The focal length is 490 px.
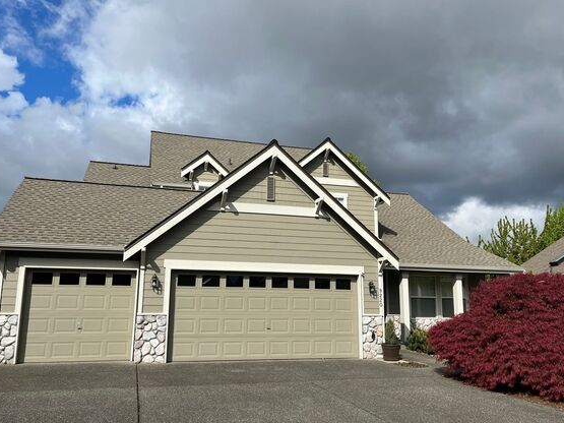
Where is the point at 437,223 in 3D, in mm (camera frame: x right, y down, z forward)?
(6905, 517, 21779)

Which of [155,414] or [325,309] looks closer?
[155,414]

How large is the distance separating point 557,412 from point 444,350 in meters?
2.94

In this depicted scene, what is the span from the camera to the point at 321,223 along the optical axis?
14469mm

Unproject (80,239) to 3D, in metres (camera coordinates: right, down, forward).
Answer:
(-5.22, 0.72, 12.79)

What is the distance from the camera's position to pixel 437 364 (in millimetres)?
13571

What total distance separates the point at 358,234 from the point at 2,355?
981 centimetres

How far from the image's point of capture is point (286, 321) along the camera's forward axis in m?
13.8

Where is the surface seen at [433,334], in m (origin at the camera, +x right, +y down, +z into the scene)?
(3.62, 2.92, 11.71)

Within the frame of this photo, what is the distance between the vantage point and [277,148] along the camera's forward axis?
13923 mm

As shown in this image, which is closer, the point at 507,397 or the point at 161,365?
the point at 507,397

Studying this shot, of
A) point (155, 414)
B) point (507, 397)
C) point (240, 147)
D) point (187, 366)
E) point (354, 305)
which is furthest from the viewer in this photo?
point (240, 147)

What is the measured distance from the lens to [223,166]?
19.3 meters

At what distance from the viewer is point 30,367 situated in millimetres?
11606

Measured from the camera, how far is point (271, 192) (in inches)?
558

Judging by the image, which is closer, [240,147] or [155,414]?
[155,414]

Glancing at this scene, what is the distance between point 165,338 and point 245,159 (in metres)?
10.8

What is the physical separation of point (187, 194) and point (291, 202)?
444 centimetres

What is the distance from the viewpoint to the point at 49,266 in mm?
12551

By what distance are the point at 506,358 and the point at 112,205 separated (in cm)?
1148

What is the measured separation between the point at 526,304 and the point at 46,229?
464 inches

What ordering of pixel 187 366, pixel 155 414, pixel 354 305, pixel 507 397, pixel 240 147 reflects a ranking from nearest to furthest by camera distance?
pixel 155 414, pixel 507 397, pixel 187 366, pixel 354 305, pixel 240 147

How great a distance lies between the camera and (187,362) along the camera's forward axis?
12737 millimetres
